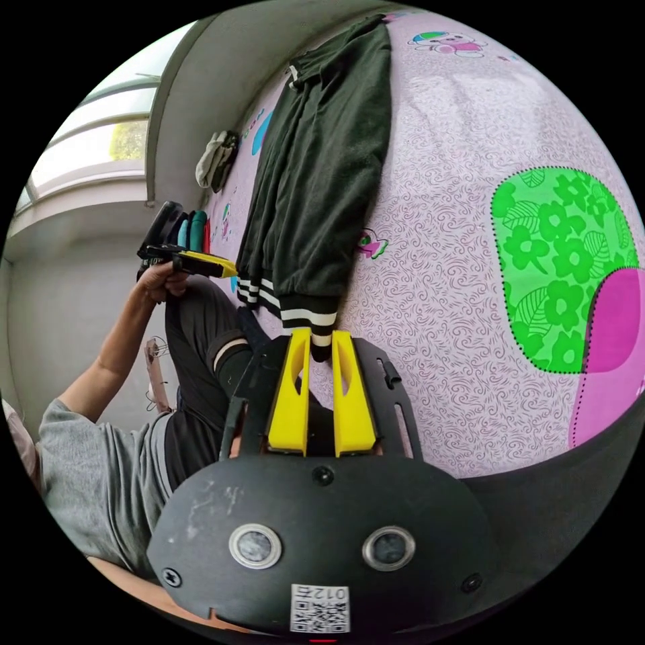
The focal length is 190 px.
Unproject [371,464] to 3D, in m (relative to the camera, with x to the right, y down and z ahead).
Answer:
(0.014, 0.040, 0.047)

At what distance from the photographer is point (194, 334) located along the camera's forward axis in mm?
352

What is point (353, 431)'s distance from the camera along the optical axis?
0.204 feet

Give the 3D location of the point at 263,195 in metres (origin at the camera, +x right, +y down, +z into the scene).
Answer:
(-0.109, -0.237, 0.277)

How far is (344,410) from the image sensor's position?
70 millimetres

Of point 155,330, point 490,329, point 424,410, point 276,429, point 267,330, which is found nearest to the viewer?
point 276,429

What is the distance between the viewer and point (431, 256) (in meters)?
0.12

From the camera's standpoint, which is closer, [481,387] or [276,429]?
[276,429]

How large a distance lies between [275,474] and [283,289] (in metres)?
0.20

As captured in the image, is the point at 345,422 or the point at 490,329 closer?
the point at 345,422

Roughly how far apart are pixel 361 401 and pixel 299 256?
0.18 m

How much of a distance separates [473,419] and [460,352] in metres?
0.06

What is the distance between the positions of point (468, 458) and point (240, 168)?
830mm

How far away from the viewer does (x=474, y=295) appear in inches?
4.13

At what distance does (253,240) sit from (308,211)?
0.18 metres

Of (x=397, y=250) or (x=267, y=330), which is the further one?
(x=267, y=330)

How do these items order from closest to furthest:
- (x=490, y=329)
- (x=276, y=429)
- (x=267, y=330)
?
(x=276, y=429)
(x=490, y=329)
(x=267, y=330)

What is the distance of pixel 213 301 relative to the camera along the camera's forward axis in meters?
0.39

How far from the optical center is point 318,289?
178 millimetres

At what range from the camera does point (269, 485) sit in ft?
0.13

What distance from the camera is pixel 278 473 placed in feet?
0.14

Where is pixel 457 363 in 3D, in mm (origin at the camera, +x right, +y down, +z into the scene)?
(98, 25, 117)

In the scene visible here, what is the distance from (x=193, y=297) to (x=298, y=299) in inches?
12.73
